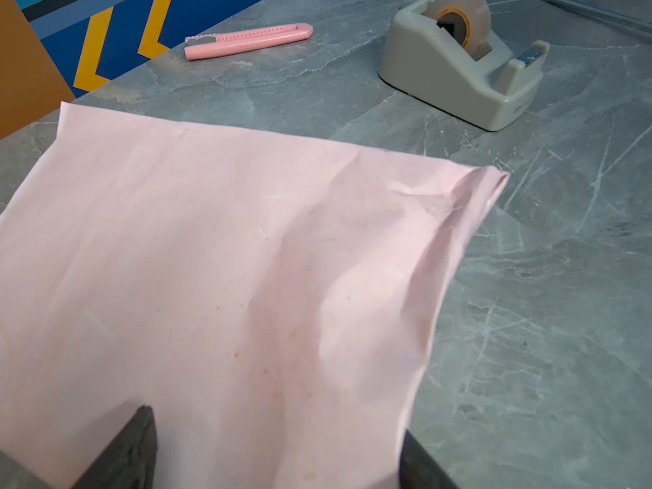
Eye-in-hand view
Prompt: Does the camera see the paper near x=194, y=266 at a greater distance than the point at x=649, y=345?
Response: No.

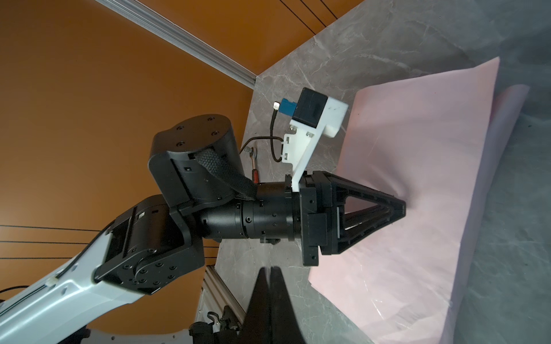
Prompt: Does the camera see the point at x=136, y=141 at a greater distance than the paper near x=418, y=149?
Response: Yes.

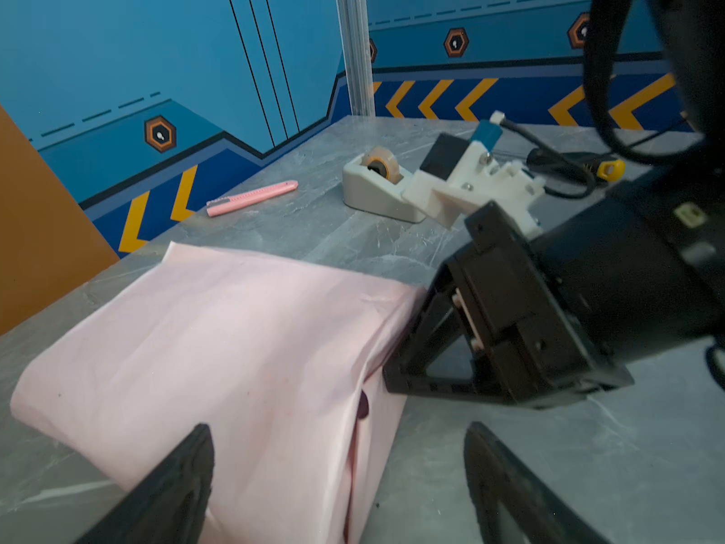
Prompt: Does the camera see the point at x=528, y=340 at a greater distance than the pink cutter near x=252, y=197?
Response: No.

